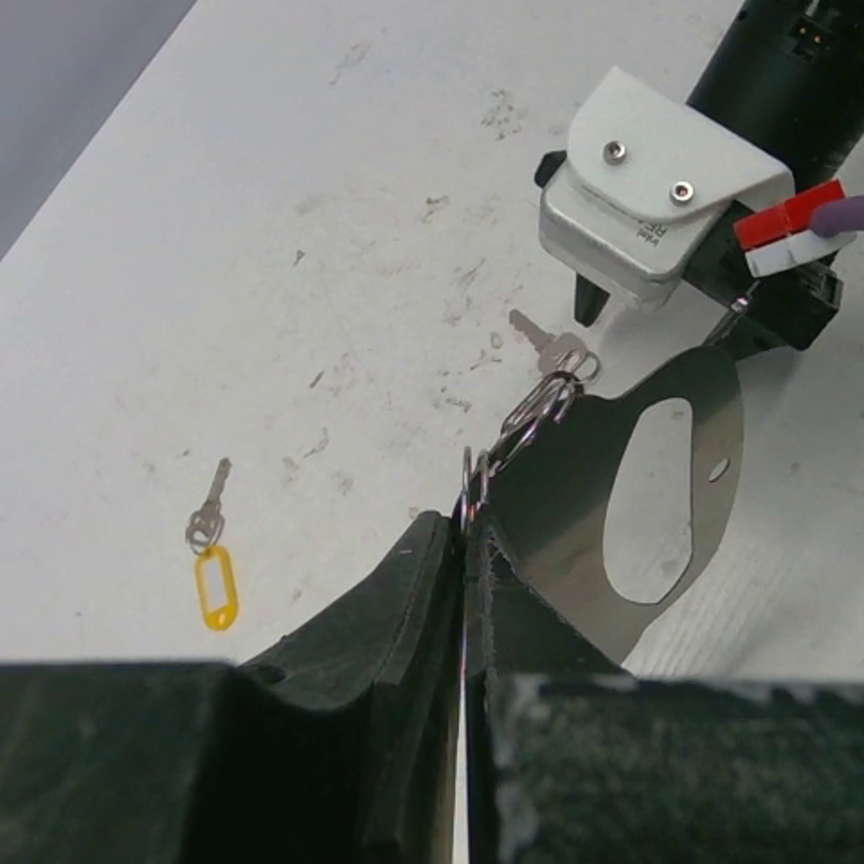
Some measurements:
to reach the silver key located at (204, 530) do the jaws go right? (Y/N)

N.

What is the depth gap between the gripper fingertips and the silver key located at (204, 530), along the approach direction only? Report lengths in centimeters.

16.0 centimeters.

